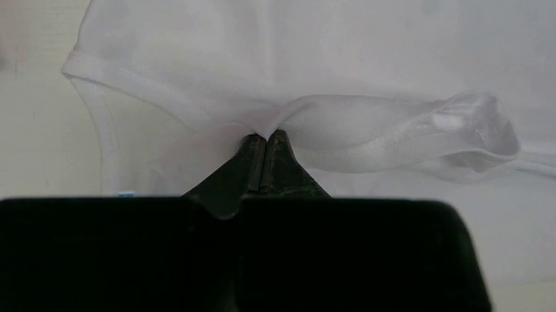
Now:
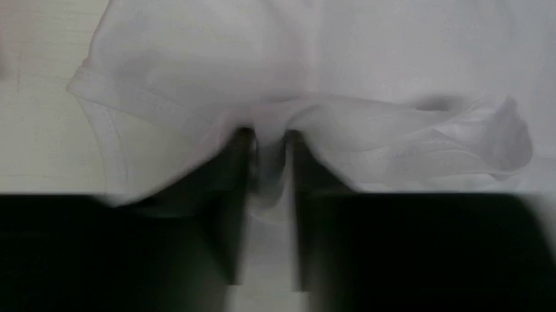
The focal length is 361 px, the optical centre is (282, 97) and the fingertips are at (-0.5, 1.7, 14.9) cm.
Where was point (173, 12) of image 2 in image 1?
[145, 0]
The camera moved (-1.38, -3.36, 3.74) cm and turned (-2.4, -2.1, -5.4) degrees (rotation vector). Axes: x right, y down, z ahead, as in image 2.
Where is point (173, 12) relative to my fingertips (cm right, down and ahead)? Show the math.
Same point in image 1: (145, 0)
Lens distortion: small
Without the rotation = (145, 0) rotated by (2.4, 2.1, 5.4) degrees = (169, -27)
Disparity in y = -27 - 12 = -39 px
Pixels from centre = -27 - 97 = -124 px
Depth = (focal length * move down - pixels from centre * move ahead) / disparity = (361 * (-3.36) - (-124) * 3.74) / (-39) = (-1212.96 - (-463.76)) / (-39) = -749.2 / (-39) = 19.2 cm
Right of the camera = (x - centre x) * depth / focal length = (173 - 282) * 19.2 / 361 = -5.8 cm
Down from the camera = (y - centre y) * depth / focal length = (12 - 97) * 19.2 / 361 = -4.5 cm
Offset = (right, down, depth) - fingertips = (-5.8, -4.5, 19.2) - (-0.5, 1.7, 14.9) = (-5.3, -6.2, 4.3) cm
Would closing now pinch that exact spot? no
